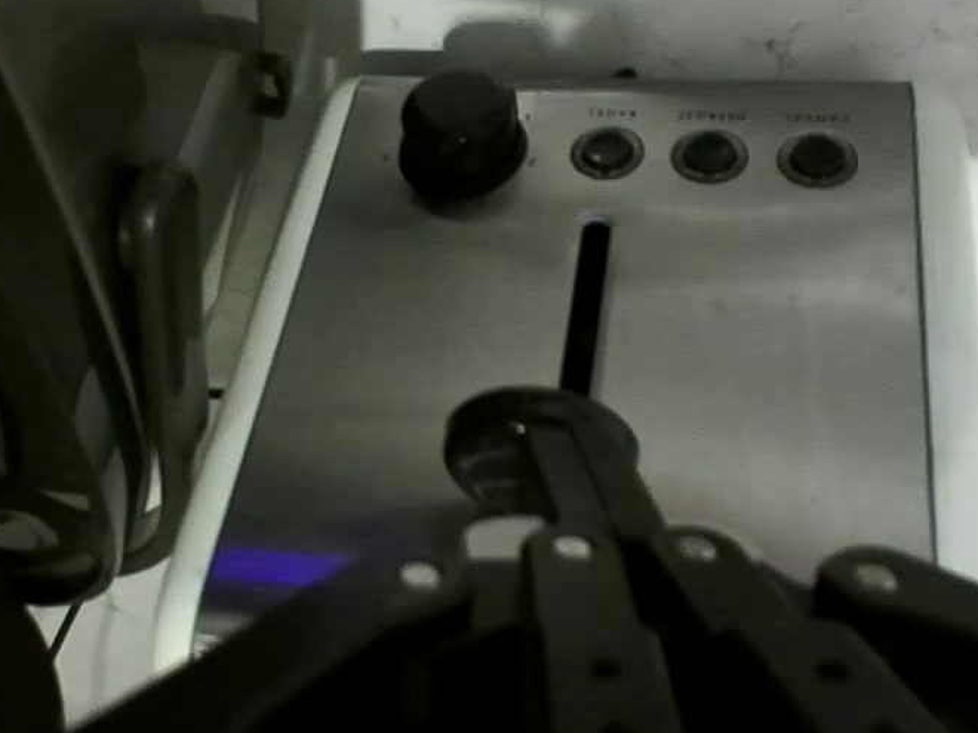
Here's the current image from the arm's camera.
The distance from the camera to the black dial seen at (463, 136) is 243mm.
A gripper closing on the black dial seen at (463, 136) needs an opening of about 29mm.
